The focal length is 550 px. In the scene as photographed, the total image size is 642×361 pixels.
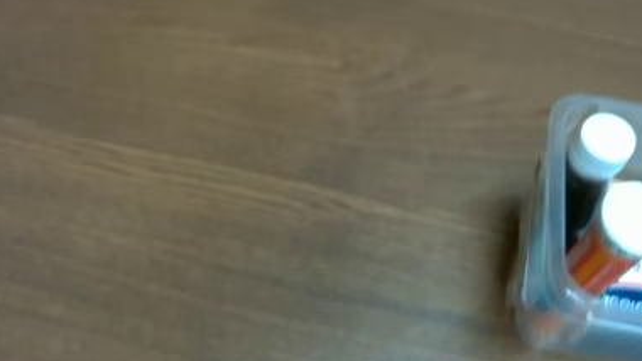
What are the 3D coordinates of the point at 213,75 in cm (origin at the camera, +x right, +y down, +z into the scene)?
(-8.0, -8.0, 44.6)

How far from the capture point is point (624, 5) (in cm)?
49.5

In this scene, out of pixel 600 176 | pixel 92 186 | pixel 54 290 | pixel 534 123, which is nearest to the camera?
pixel 600 176

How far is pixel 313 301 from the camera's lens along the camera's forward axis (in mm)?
345

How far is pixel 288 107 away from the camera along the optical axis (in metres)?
0.429

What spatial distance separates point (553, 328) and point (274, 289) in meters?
0.170

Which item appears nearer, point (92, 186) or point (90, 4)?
point (92, 186)

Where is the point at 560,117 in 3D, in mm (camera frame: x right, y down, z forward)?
(134, -36, 297)

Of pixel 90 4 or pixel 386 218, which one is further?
pixel 90 4

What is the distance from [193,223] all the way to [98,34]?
0.629ft

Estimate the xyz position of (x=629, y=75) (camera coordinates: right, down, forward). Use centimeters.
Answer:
(26.4, -9.2, 44.8)

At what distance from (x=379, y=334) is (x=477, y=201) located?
0.121m

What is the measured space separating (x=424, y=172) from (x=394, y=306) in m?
0.105

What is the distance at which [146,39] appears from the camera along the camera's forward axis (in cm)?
46.6

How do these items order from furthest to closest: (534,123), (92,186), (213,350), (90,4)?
(90,4) > (534,123) > (92,186) > (213,350)

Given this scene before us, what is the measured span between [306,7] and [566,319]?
0.339 meters

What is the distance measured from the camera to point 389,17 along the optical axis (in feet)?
1.581

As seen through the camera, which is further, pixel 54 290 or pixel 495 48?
pixel 495 48

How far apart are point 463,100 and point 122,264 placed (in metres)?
0.273

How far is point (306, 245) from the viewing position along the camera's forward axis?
36.5cm

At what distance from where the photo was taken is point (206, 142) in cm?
41.1

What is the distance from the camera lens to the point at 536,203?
324mm

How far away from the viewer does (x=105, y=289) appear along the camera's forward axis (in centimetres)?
35.2
